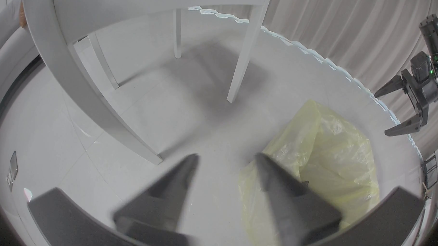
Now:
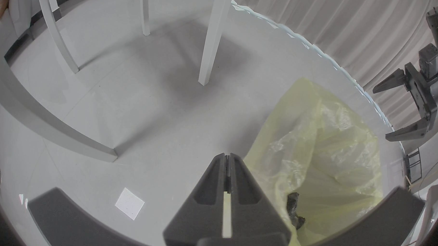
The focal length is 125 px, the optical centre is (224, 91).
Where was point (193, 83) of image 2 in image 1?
[222, 100]
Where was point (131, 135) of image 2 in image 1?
[174, 142]
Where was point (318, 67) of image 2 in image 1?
[331, 81]
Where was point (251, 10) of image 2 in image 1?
[266, 29]
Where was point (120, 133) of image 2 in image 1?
[164, 141]
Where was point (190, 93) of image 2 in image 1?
[221, 109]
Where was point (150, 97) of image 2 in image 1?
[188, 112]
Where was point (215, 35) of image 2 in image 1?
[243, 65]
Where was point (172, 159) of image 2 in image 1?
[208, 161]
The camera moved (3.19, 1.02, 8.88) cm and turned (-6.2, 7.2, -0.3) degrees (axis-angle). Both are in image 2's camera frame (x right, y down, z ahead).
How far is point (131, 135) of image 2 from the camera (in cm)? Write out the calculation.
In image 1: (174, 142)
Lens distortion: too large to triangulate
Depth by eye ≈ 25.6 cm
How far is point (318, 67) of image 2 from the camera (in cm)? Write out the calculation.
In image 1: (331, 81)
Lens distortion: too large to triangulate
Depth by eye ≈ 79.0 cm
